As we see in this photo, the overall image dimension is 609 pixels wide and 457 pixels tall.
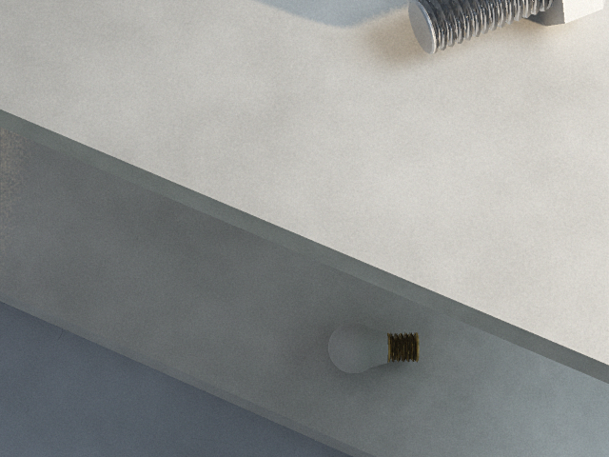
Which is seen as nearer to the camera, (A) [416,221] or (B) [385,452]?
(A) [416,221]

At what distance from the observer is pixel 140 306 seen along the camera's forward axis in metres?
0.730

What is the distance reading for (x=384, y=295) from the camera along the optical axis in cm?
73.4

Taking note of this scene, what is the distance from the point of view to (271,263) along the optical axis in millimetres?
740

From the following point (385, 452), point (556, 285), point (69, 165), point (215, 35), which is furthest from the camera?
point (69, 165)

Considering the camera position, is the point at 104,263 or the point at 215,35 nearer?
the point at 215,35

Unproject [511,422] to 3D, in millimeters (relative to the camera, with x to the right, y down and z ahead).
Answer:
(93, 87, 711)

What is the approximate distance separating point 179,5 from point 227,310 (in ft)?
0.694

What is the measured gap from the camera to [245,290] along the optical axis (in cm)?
73.4

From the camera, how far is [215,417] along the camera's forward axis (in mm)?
725

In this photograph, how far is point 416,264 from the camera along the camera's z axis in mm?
515

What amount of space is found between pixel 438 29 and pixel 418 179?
50 millimetres

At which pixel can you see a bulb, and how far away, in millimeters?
[369, 347], 702 millimeters

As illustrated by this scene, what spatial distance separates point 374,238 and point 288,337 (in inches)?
8.41

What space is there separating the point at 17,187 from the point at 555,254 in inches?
12.68

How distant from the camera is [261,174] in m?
0.527

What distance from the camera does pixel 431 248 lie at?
1.699 ft

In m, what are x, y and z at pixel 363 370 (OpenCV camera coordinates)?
(0.027, 0.064, 0.708)
